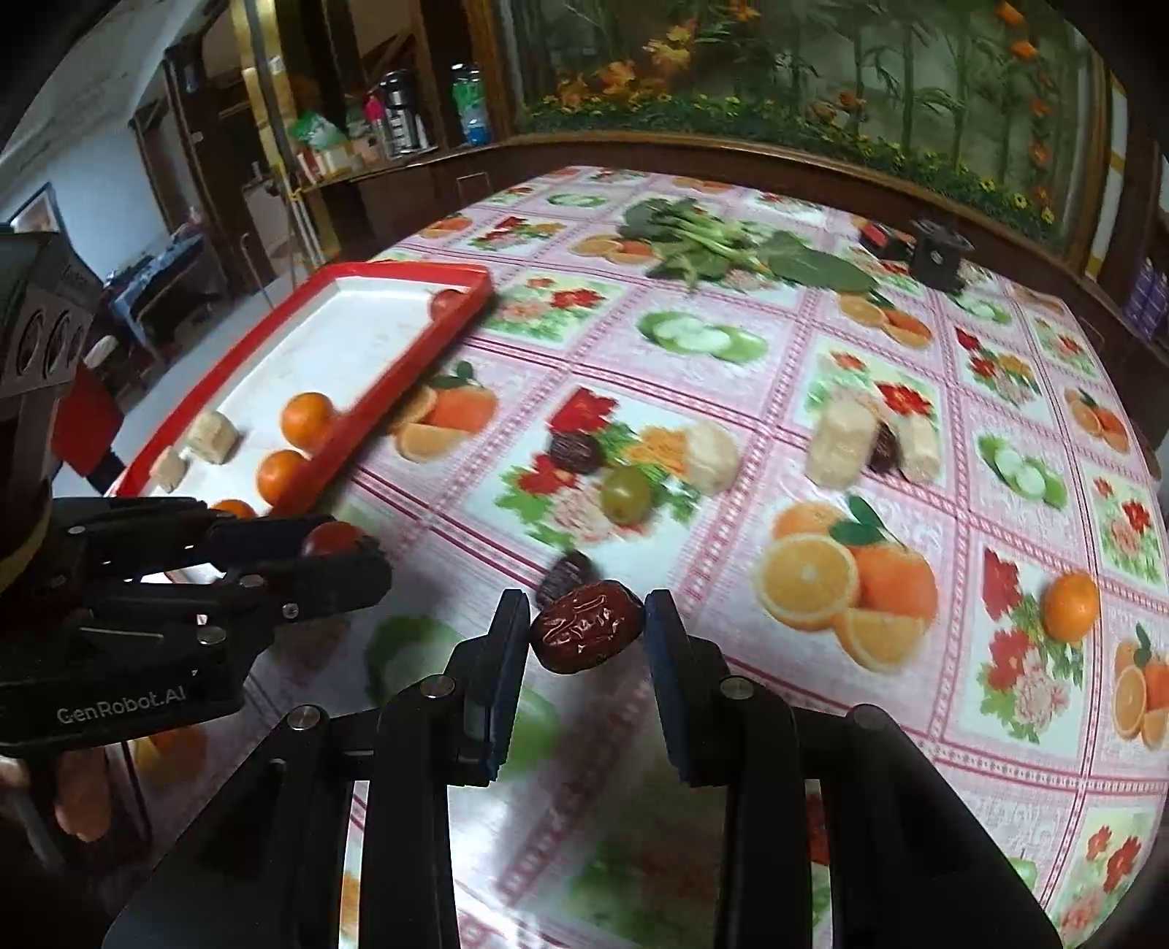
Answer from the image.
Scanning the image right to left, which of the small orange at (306, 420) or the dark date at (590, 624) would the arm reach last?
The small orange.

If paint floods the photo upward from the bottom, does the small orange at (306, 420) stay clear of it longer than the dark date at (590, 624)?
Yes.

If I drag the green fruit at (627, 492) straight toward the small orange at (306, 420), which way does it move in the image, left or right?
Left.

If the two objects were slid sideways until they lined up along the camera's line of sight, which would block the other from view, the dark date at (590, 624) or the small orange at (306, 420)?
The dark date.

Assuming they are the same real size, which would fill less of this camera's frame, the dark date at (590, 624) or the small orange at (306, 420)?
The small orange.

